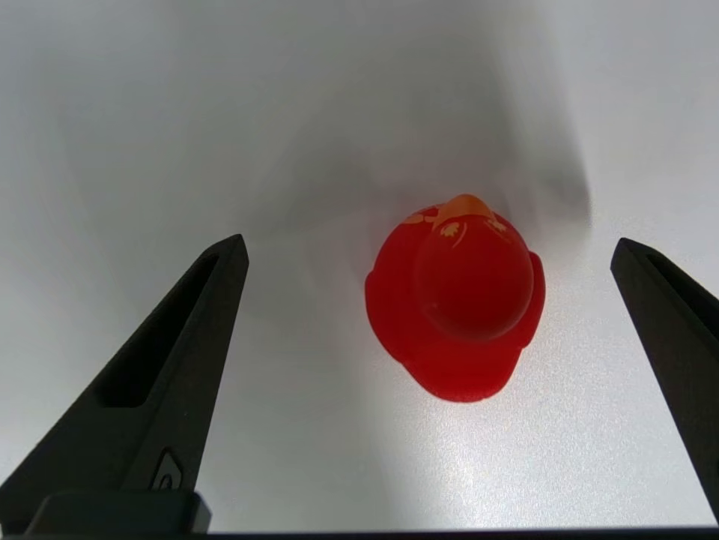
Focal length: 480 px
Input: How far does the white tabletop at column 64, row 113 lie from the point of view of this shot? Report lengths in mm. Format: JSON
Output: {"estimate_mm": 126}
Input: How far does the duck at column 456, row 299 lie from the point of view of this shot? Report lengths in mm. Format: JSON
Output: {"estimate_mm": 96}
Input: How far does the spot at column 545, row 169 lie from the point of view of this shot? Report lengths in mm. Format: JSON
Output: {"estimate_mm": 132}
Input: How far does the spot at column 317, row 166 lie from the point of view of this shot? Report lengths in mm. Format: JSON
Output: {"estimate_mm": 130}
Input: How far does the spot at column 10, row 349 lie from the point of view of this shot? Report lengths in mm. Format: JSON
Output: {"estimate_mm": 136}
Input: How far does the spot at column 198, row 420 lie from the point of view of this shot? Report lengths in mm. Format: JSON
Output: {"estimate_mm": 90}
